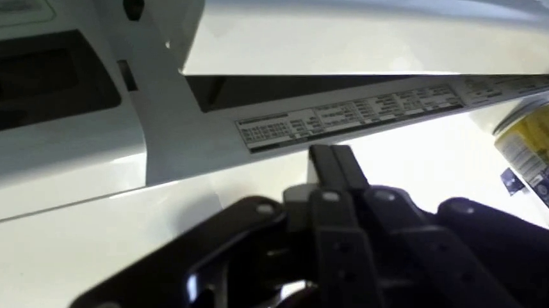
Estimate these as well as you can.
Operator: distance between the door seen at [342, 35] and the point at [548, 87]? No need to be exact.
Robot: About 253 millimetres
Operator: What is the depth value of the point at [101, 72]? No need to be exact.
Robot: About 193 millimetres
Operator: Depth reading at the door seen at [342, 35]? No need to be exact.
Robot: About 179 millimetres
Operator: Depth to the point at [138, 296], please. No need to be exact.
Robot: About 89 millimetres
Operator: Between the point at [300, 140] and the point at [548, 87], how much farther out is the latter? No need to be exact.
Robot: About 109 millimetres
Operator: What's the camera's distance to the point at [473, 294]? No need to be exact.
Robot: About 87 millimetres
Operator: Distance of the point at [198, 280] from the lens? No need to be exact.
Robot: About 97 millimetres
